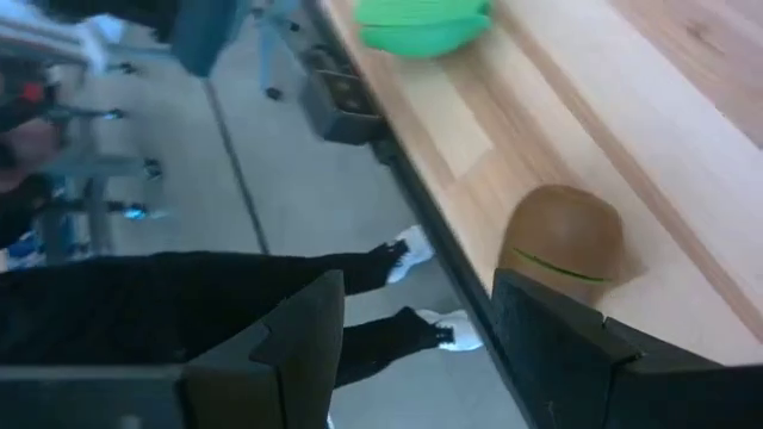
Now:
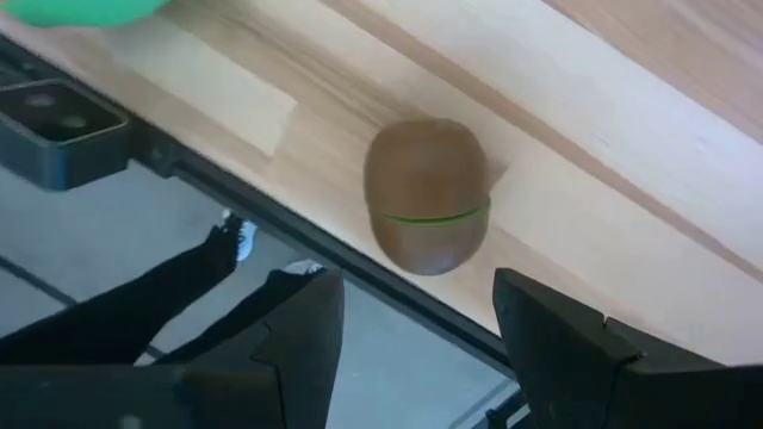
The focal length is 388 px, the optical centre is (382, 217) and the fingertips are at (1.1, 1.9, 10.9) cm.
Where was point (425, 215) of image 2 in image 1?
[545, 259]
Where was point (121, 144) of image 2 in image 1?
[368, 129]
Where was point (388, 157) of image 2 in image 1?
[535, 202]
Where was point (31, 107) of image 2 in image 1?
[337, 87]
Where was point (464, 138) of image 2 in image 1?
[608, 215]
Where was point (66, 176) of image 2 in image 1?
[331, 131]
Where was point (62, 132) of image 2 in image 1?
[344, 106]
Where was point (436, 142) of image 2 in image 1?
[582, 208]
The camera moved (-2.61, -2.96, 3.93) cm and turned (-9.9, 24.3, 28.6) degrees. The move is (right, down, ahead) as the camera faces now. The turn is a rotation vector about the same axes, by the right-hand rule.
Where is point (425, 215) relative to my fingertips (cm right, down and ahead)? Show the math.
In image 1: (545, 259)
Lens distortion: small
Corrected for the turn = (545, 259) rotated by (9.9, -24.3, -28.6) degrees = (362, 155)
Shift in x = 362 − 425 = -63 px
Pixels from centre = 362 − 382 = -20 px
Depth = (focal length × move right − pixels from centre × move ahead) ÷ shift = (388 × (-2.61) − (-20) × 3.93) ÷ (-63) = (-1012.68 − (-78.6)) ÷ (-63) = -934.08 ÷ (-63) = 14.8 cm
Right of the camera = (x − centre x) × depth ÷ focal length = (425 − 382) × 14.8 ÷ 388 = 1.6 cm
Down from the camera = (y − centre y) × depth ÷ focal length = (215 − 217) × 14.8 ÷ 388 = -0.1 cm
From the fingertips = (right, down, depth) − fingertips = (1.6, -0.1, 14.8) − (1.1, 1.9, 10.9) = (0.5, -2.0, 3.9) cm
Is that point where the fingertips would close? no
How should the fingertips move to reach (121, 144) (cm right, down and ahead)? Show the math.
In image 1: (368, 129)
Lens distortion: small
Corrected for the turn = (368, 129) rotated by (9.9, -24.3, -28.6) degrees = (120, 106)
Shift in y = 106 − 144 = -38 px
Pixels from centre = 106 − 217 = -111 px
Depth = (focal length × move down − pixels from centre × move ahead) ÷ shift = (388 × (-2.96) − (-111) × 3.93) ÷ (-38) = (-1148.48 − (-436.23)) ÷ (-38) = -712.25 ÷ (-38) = 18.7 cm
Right of the camera ≈ -12.7 cm
Down from the camera ≈ -3.5 cm
From the fingertips = (right, down, depth) − fingertips = (-12.7, -3.5, 18.7) − (1.1, 1.9, 10.9) = (-13.8, -5.4, 7.8) cm
Is that point where the fingertips would close? no
